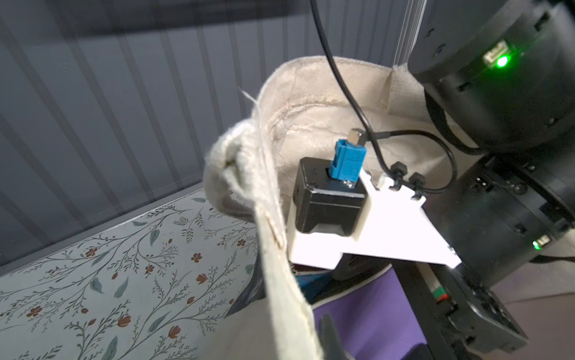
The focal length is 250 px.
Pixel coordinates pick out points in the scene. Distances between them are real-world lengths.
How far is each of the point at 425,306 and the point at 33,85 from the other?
50.9cm

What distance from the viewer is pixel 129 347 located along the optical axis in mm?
351

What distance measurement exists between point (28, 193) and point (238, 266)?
33.9 centimetres

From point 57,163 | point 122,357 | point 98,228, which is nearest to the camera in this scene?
point 122,357

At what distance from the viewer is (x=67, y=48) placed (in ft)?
1.213

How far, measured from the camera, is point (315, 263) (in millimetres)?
123

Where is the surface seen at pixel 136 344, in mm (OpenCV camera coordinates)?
(-198, 204, 353)

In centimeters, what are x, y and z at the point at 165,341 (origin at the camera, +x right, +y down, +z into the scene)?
(-16.0, 20.3, 35.3)

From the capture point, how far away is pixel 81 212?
491 mm

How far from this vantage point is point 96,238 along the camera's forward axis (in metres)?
0.476

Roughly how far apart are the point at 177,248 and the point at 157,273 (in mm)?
47

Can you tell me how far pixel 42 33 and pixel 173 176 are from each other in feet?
0.875

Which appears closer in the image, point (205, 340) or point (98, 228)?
point (205, 340)

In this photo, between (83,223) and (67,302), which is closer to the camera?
(67,302)

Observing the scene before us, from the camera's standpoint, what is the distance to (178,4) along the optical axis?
0.404 meters

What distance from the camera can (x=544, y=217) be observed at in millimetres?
107

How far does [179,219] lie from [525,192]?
508 mm

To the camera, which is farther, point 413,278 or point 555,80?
point 413,278

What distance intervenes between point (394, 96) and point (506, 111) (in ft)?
0.234

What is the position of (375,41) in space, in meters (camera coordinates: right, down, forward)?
(0.242, -0.352, 0.666)

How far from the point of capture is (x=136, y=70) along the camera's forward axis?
0.421 meters

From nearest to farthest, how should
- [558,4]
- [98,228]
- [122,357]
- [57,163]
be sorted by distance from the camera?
[558,4]
[122,357]
[57,163]
[98,228]

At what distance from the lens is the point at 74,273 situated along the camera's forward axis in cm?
43.0
